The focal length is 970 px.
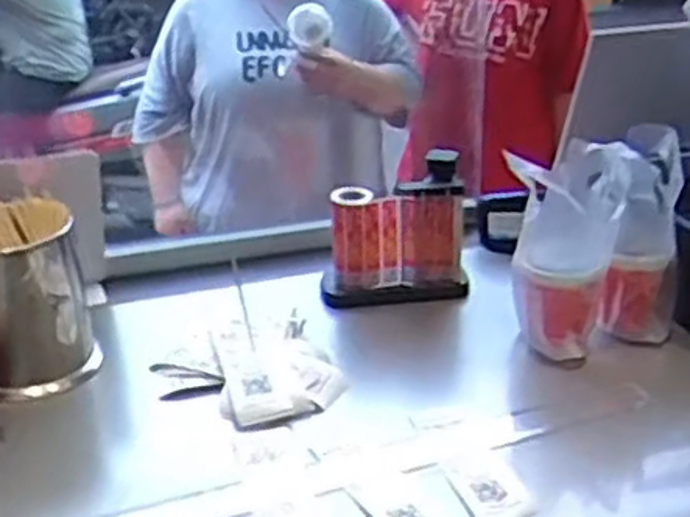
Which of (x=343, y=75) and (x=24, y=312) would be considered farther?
(x=343, y=75)

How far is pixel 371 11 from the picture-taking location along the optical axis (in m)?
2.188

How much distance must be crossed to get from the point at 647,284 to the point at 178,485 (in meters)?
0.534

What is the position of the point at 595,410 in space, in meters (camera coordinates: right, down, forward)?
(0.251, 0.152, 0.971)

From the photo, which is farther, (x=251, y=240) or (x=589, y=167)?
(x=251, y=240)

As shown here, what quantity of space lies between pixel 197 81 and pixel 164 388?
1.253 meters

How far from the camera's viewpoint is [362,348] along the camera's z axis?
113.7cm

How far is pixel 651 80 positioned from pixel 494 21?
1.125 m

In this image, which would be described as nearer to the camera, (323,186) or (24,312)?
(24,312)

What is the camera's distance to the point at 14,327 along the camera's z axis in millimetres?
999

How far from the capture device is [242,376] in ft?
3.243

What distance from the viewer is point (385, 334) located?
115.4 centimetres

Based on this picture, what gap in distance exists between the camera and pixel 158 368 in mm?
1051

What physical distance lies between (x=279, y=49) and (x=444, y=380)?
1.097 meters

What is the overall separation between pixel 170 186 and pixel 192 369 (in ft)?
3.709

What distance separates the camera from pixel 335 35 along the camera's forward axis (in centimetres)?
196.6

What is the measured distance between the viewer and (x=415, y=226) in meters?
1.151

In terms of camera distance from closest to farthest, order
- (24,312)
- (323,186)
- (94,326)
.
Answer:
(24,312), (94,326), (323,186)

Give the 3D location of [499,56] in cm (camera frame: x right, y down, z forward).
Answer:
(35.5, -46.4, 223.4)

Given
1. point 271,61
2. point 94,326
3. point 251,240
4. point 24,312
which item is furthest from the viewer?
point 271,61

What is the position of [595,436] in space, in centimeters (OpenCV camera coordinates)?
(24.1, 17.2, 93.3)

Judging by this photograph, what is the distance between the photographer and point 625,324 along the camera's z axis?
41.75 inches

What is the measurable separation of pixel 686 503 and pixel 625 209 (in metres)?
0.303
